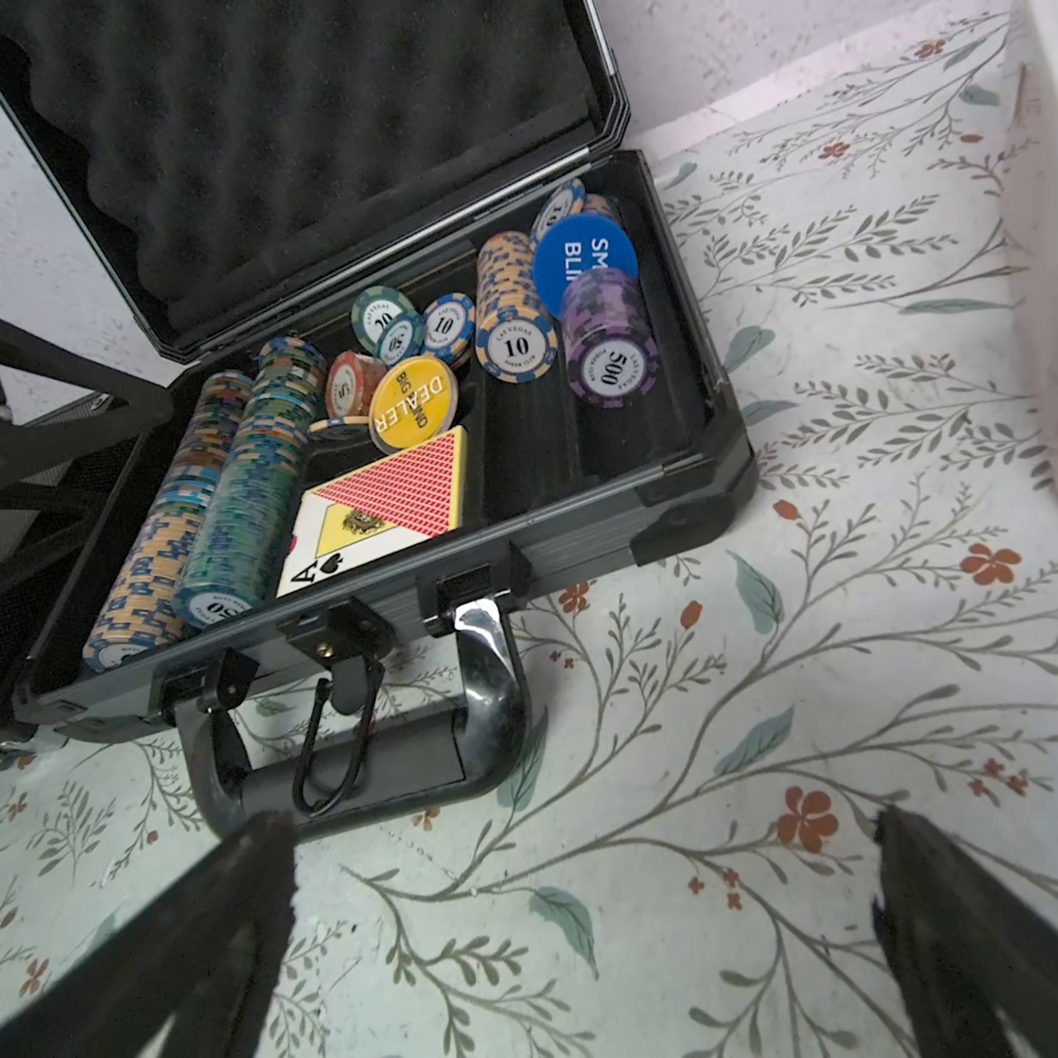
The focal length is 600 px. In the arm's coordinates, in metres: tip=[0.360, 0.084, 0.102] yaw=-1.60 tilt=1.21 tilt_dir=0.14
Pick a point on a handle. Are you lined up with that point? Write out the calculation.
Handle: pixel (442, 752)
Going straight down, the gripper lands at: (729, 937)
Error right in the image ≈ -0.082 m
Error up in the image ≈ 0.049 m
Image right, in the arm's axes = (cos(yaw), sin(yaw)) = (cos(-1.60), sin(-1.60)) = (-0.029, -1.000)
Image up, in the arm's axes = (-sin(yaw), cos(yaw)) = (1.000, -0.029)
Move = error right · image right + error up · image up = -0.082 · (-0.029, -1.000) + 0.049 · (1.000, -0.029) = (0.051, 0.081) m
Target = tip + move = (0.360, 0.084) + (0.051, 0.081) = (0.411, 0.165) m
Length of the move = √(0.051² + 0.081²) = 0.096 m
Lined up (within 0.02 m)? 0.096 ≥ 0.02, so no
